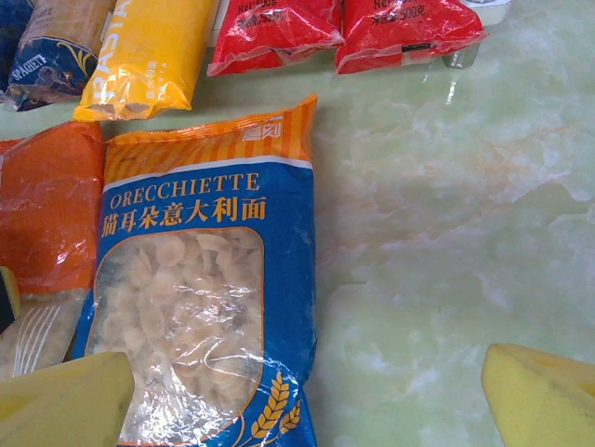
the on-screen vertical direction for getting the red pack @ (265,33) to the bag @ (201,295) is down
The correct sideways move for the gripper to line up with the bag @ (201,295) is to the left.
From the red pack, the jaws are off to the right as seen in the photo.
